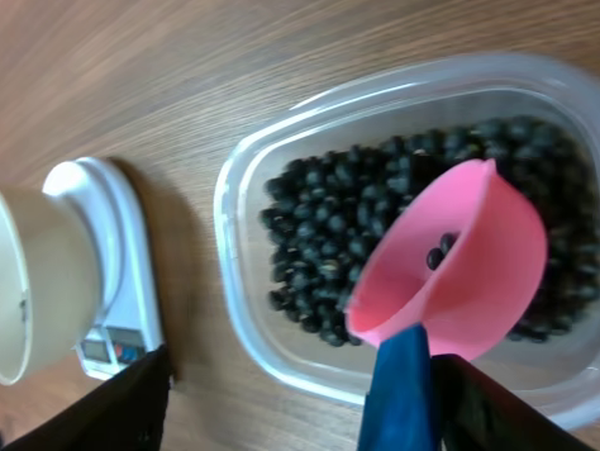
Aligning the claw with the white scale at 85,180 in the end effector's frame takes 19.1 cm left and 4.2 cm down.
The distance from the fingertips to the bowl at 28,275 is 26.8 cm.
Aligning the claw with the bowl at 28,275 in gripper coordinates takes 19.3 cm left and 8.0 cm down.
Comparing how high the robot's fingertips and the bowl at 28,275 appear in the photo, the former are lower.
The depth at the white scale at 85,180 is 35.2 cm.
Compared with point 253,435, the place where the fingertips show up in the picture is higher.
